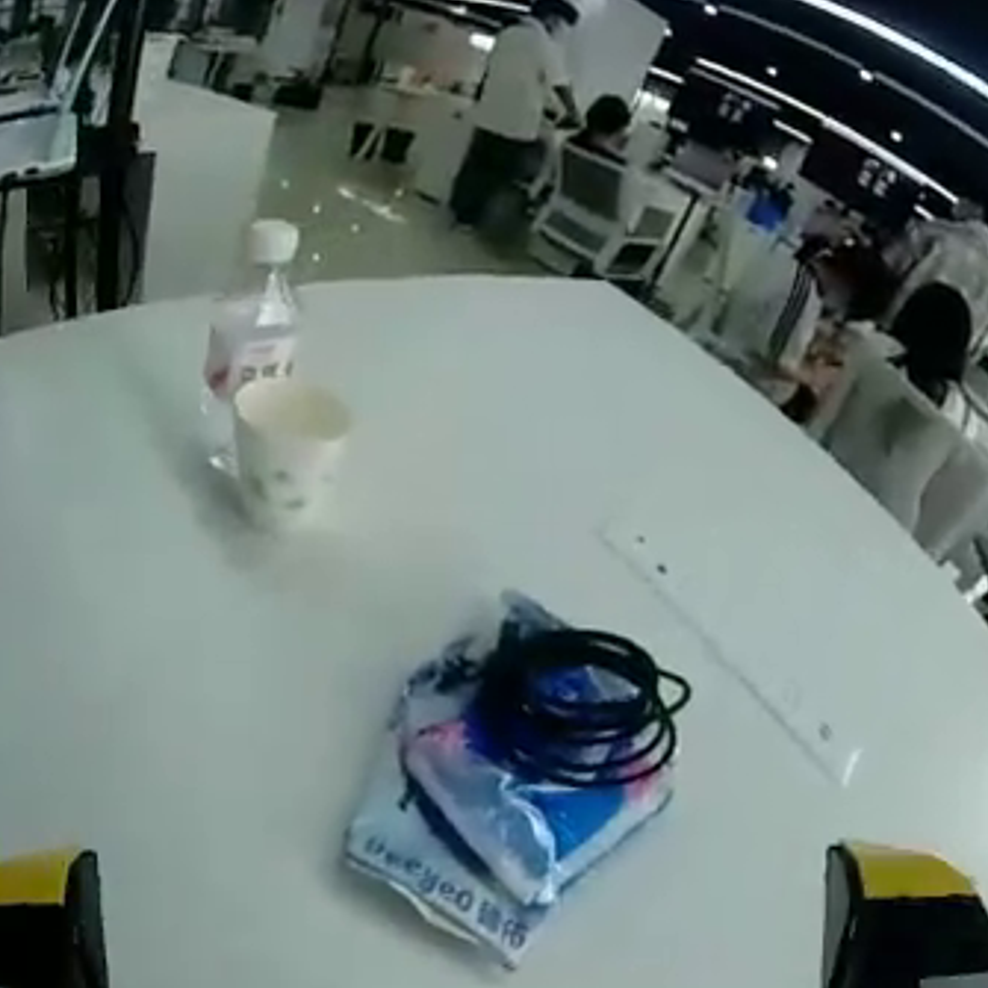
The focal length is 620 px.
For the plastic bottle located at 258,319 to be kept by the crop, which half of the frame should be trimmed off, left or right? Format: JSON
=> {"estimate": "right"}
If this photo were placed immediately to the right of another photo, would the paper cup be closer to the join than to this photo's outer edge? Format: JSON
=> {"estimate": "yes"}
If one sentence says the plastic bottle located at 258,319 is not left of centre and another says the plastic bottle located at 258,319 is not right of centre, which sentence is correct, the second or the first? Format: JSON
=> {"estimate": "the second"}
